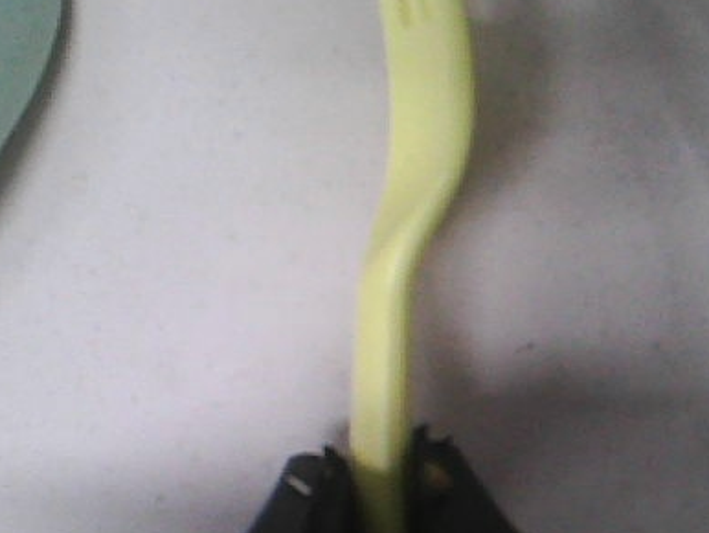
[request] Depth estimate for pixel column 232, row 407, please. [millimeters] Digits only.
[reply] 137
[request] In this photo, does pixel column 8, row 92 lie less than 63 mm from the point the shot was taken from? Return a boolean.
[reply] false
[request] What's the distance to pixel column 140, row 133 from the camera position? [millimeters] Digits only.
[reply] 140
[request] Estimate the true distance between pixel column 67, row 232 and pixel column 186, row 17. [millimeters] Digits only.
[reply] 38
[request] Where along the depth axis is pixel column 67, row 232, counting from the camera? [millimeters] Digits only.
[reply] 141
